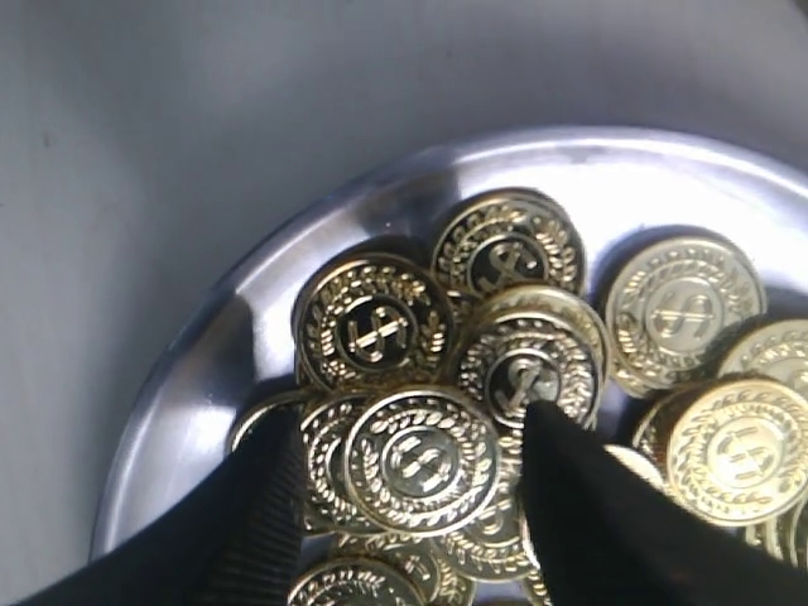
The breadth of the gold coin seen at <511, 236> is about 2 cm.
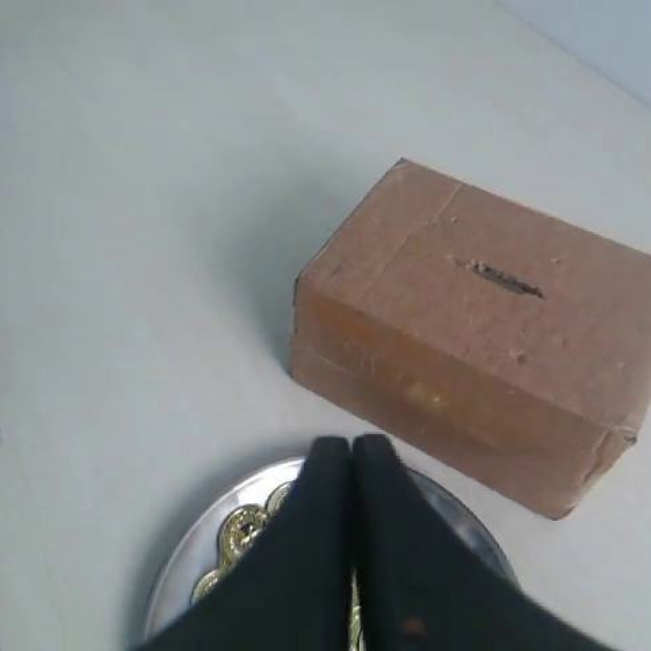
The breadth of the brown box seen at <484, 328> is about 19 cm.
